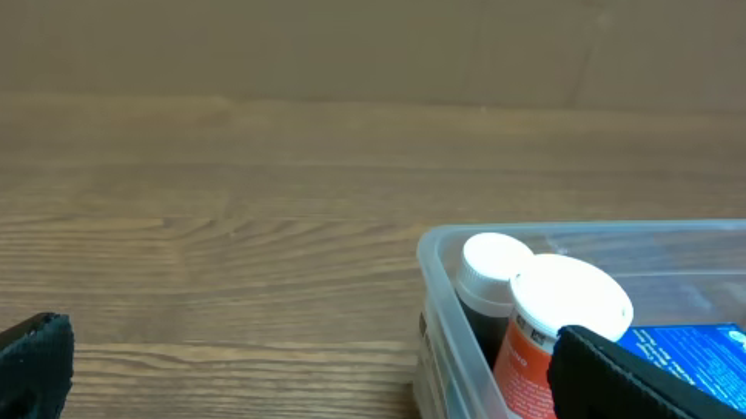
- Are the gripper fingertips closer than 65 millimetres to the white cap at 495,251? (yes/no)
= no
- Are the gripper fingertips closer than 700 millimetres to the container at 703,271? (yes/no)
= yes
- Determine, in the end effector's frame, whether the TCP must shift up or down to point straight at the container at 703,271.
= down
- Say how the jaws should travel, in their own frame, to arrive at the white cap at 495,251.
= 76 millimetres to the right, 49 millimetres down, 97 millimetres forward
